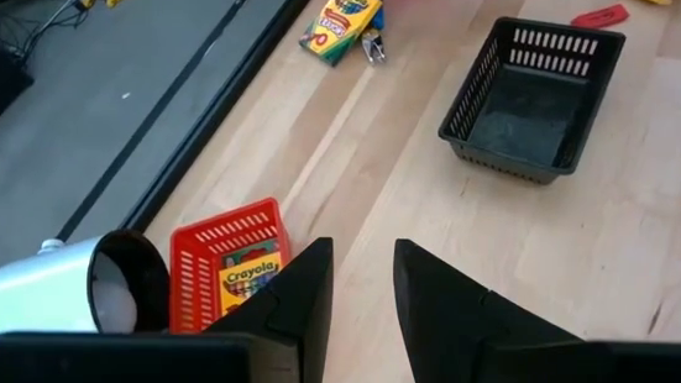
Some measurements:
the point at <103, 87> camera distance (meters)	2.103
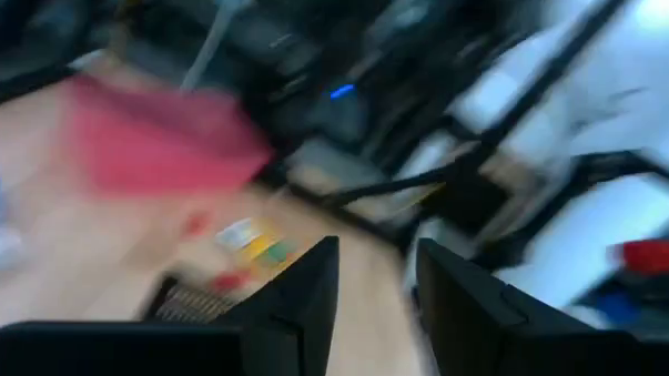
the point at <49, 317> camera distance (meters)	0.335
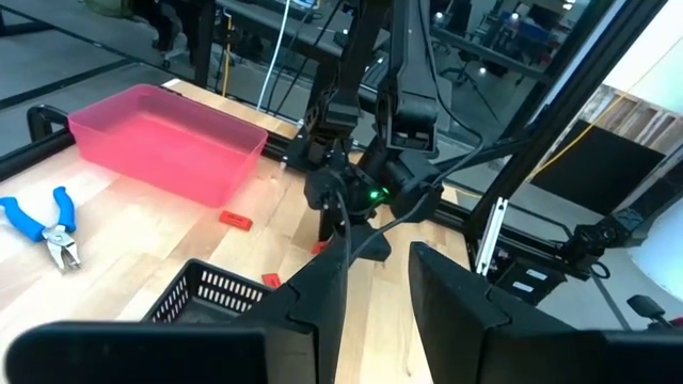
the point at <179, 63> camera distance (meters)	2.696
